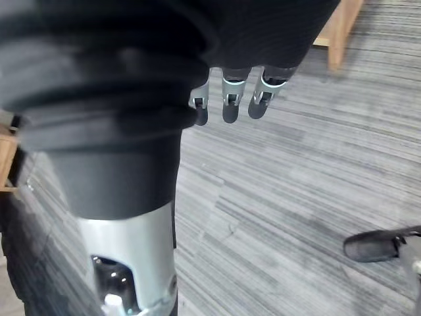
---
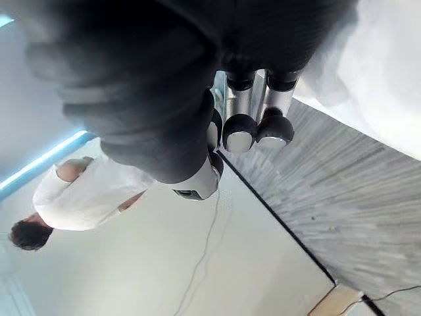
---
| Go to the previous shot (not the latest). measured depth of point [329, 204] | 55.7 centimetres |
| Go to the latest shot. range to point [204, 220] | 168.9 centimetres |
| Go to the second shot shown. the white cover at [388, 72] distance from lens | 9.9 centimetres |
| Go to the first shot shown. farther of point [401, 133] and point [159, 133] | point [401, 133] |
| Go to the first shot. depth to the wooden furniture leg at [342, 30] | 46.8 centimetres |
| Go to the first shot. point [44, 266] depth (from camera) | 120.3 centimetres |
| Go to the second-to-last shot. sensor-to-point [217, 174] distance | 75.9 centimetres |
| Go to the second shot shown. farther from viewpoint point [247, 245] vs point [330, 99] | point [247, 245] |
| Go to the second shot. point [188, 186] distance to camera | 8.1 centimetres |
